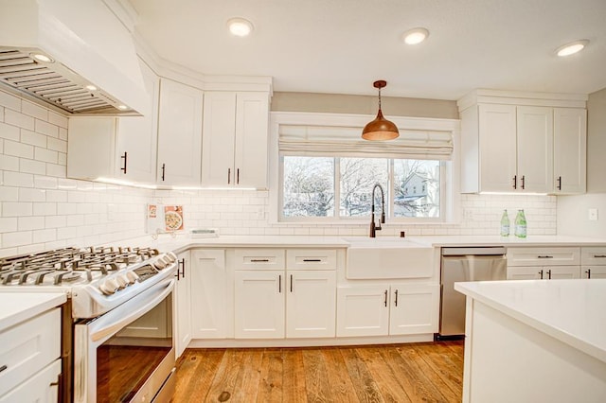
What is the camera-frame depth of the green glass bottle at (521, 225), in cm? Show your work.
Edges: (520, 209), (520, 238)
Physical size across the line of sight ≈ 30.3 cm
Size in the image = 238 - 209 = 29 px
Focal length ≈ 270 px
Distance from the camera = focal length * physical size / size in the image = 270 * 30.3 / 29 = 282.1 cm
